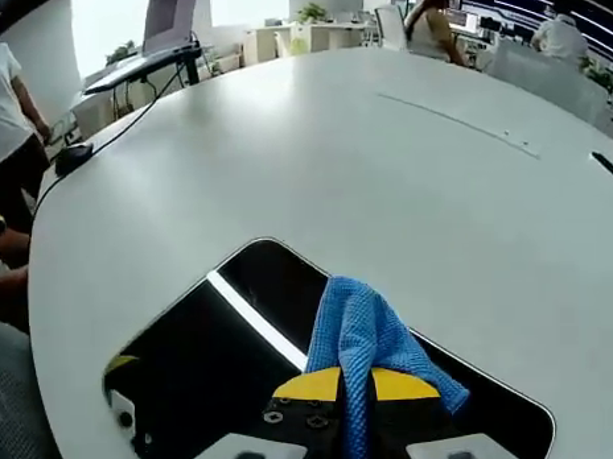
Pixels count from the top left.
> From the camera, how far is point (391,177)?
around 23.9 centimetres
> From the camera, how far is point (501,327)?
around 12.7 centimetres
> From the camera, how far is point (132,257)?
around 19.2 centimetres
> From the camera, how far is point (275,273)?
around 16.9 centimetres
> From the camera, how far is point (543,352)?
around 10.8 centimetres
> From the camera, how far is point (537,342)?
around 11.4 centimetres
